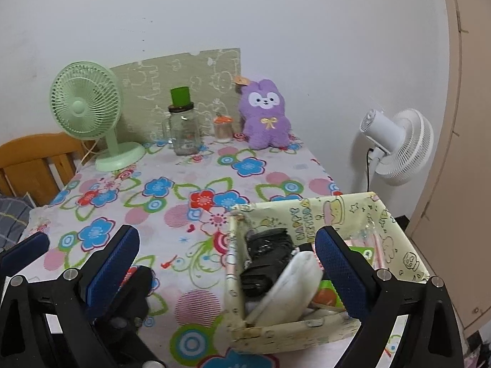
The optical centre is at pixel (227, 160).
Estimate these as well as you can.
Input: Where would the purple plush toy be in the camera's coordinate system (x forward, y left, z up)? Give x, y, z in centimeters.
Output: (58.9, -10.9, 13.7)
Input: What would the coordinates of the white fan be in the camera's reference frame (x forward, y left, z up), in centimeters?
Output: (57.1, -56.7, 6.5)
